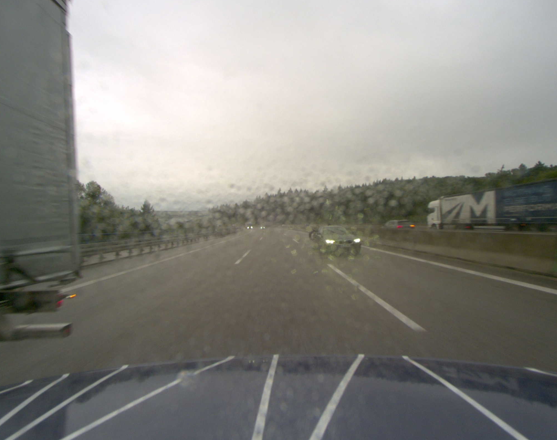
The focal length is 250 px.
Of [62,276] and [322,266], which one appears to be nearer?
[62,276]

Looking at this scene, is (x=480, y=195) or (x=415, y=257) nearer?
(x=415, y=257)

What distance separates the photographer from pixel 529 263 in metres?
6.62

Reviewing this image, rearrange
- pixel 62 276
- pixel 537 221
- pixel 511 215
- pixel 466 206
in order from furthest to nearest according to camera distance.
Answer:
pixel 466 206 > pixel 511 215 > pixel 537 221 > pixel 62 276

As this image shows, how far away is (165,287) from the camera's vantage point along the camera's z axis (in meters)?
7.15

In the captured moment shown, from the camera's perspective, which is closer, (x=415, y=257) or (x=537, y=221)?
(x=415, y=257)

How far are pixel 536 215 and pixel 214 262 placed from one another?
2213 centimetres

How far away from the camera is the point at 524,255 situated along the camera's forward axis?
676 centimetres

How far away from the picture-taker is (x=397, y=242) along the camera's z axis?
1380 cm

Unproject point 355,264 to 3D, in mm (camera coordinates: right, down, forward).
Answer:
(3102, 1803, 10131)

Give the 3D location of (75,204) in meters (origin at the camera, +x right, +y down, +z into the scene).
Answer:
(-2.21, -0.16, 2.72)

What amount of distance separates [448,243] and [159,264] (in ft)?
41.0

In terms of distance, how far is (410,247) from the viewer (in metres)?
12.3

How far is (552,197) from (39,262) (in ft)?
82.1

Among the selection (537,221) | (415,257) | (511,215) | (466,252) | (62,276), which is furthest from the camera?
(511,215)

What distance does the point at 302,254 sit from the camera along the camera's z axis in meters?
14.1

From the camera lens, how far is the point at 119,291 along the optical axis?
6.80 meters

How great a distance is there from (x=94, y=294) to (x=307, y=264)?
7281 millimetres

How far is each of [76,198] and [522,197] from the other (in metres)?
25.9

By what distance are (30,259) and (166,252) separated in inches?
656

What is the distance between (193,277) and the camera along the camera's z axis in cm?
832

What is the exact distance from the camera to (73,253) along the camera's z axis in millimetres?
2491

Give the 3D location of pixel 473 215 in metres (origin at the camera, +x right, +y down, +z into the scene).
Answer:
(18.06, -0.34, 23.52)
